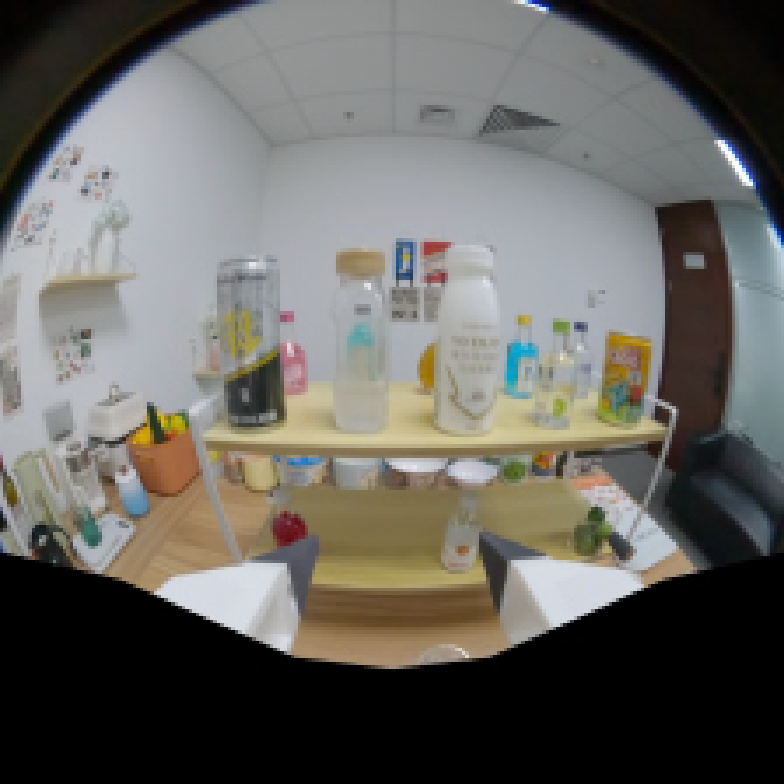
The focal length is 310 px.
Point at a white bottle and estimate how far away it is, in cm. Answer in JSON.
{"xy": [467, 341], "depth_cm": 22.0}
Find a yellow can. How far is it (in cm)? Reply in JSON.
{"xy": [624, 379], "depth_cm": 23.3}
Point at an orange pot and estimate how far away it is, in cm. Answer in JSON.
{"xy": [166, 460], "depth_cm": 57.9}
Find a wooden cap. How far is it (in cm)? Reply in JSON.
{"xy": [362, 260], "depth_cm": 21.4}
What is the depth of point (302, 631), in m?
0.333
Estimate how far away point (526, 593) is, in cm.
7.1
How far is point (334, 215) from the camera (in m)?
1.814
